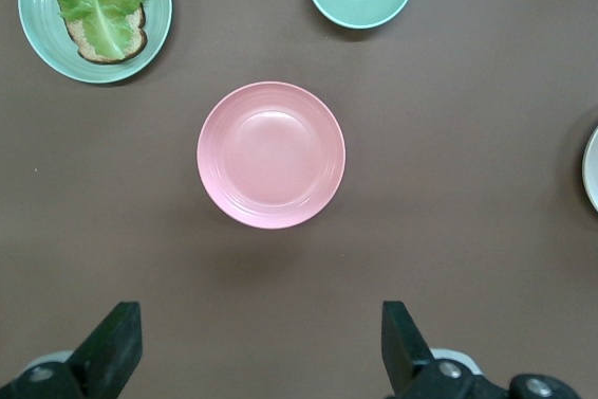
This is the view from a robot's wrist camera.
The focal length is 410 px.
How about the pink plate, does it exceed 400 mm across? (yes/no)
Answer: no
